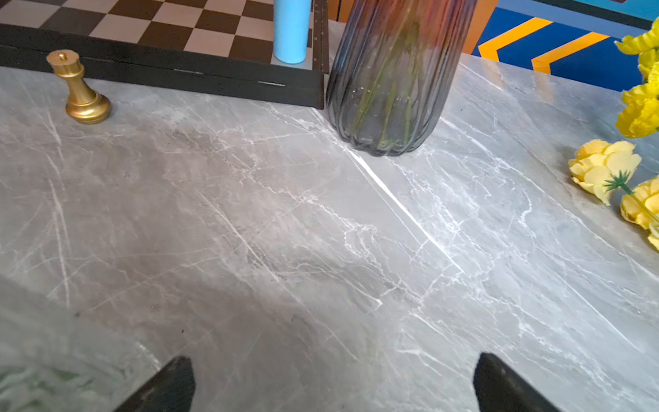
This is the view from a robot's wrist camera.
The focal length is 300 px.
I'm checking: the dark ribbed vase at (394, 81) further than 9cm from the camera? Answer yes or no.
yes

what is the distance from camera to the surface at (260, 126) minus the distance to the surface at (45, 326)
approx. 10.6cm

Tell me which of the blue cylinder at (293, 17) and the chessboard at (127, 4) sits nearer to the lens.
the blue cylinder

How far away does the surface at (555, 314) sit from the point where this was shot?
approx. 20.8cm

